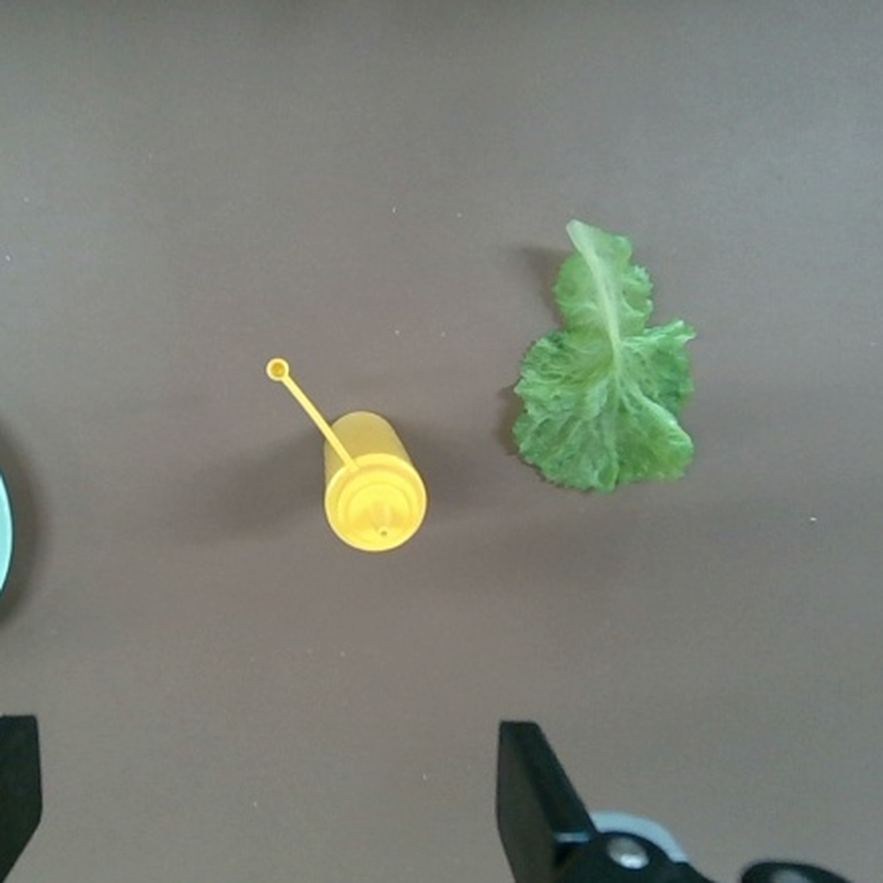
Input: Sweeping your eyes left to right across the picture, which one do you see second, the green lettuce leaf or the yellow squeeze bottle near (373, 500)?
Output: The green lettuce leaf.
Input: To tow the yellow squeeze bottle near (373, 500) over to the green lettuce leaf, which way should the robot drag it, right or left?
Output: Right.
